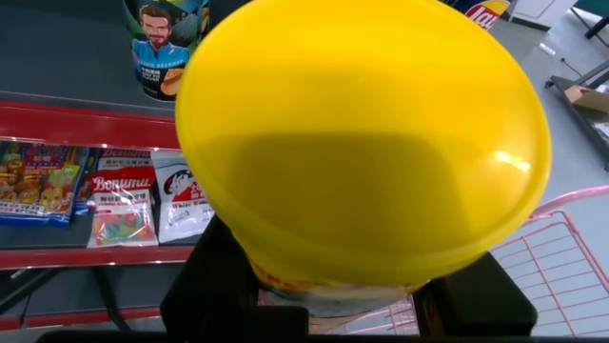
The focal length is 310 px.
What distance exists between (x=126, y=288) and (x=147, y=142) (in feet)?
2.613

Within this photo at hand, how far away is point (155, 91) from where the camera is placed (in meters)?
0.329

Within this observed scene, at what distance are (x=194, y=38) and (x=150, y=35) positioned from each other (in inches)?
1.56

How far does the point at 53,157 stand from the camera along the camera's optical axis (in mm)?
647

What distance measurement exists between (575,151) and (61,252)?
3267mm

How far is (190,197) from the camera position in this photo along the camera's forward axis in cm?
69.8

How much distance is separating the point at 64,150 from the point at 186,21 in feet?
1.874

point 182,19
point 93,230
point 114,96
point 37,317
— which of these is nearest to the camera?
point 182,19

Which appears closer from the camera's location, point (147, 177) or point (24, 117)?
point (24, 117)

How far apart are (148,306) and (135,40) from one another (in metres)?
0.899

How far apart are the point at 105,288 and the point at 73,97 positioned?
0.810 m

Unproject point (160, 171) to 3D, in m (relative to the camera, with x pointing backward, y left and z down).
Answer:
(-0.694, 0.321, -0.006)

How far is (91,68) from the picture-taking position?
343 millimetres

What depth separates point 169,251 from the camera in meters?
0.674

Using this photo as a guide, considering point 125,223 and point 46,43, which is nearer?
point 46,43

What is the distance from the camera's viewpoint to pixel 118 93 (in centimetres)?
33.2

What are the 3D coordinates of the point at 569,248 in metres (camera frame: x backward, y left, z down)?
(-1.818, -1.549, 0.432)

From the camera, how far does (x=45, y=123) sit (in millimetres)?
308

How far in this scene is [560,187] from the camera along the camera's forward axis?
2.267m

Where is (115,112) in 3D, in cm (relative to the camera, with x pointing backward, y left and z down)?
(-32.2, 19.6, -6.3)

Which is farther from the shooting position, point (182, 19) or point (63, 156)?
point (63, 156)

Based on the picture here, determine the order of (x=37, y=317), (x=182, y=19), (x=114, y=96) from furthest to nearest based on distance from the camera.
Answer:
(x=37, y=317), (x=114, y=96), (x=182, y=19)

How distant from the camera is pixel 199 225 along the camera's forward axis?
0.694m
